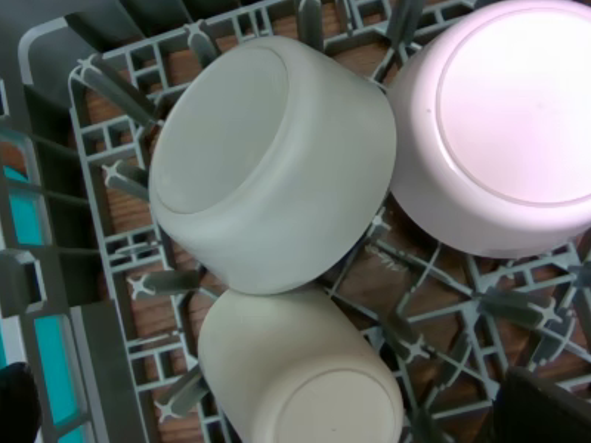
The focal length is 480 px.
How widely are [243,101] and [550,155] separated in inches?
4.82

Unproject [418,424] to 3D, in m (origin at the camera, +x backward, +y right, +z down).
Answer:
(-0.244, 0.061, 0.101)

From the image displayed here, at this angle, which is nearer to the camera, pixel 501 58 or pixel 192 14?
pixel 501 58

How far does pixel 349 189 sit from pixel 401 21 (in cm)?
12.1

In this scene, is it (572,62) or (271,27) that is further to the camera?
(271,27)

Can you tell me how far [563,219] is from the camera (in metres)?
0.193

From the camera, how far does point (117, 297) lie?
278 millimetres

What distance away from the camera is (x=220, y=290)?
278mm

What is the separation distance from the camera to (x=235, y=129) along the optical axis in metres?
0.189

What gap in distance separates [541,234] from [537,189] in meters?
0.019

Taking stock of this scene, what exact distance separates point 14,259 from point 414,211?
18.5 centimetres

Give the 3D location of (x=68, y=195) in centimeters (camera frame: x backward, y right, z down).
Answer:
(-27.1, -13.3, -1.5)

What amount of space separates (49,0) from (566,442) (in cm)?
27.5

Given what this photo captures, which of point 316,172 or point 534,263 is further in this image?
point 534,263

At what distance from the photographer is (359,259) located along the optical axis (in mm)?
284

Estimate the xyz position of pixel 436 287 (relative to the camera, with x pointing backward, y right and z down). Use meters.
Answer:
(-0.274, 0.078, 0.037)

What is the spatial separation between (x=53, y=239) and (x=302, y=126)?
0.148m

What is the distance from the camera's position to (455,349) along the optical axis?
0.265 metres

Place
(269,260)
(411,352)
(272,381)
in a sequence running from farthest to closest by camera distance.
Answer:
(411,352), (269,260), (272,381)

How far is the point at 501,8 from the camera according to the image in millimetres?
199

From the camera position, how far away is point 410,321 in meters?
0.272

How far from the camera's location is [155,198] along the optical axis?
0.681 feet

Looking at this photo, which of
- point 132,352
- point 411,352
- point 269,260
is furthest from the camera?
point 132,352
